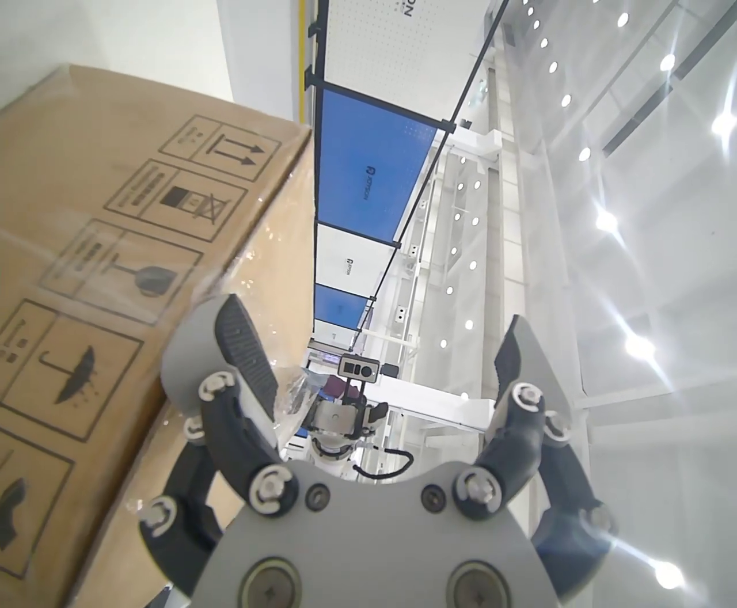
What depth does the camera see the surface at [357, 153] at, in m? 2.348 m
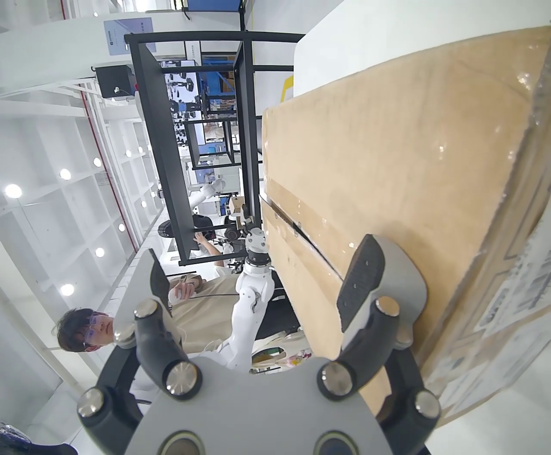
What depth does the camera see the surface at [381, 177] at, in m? 0.105 m
